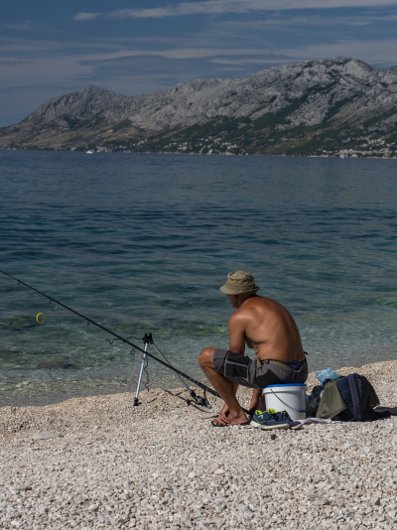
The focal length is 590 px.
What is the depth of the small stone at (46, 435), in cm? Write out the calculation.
Opposite edges: (31, 436), (61, 434)
Actual size: about 36.7 cm
Size in the image = sqrt((61 - 31)^2 + (436 - 434)^2) = 30 px
Distance from the camera = focal length * actual size / size in the image = 590 * 36.7 / 30 = 721.8 cm
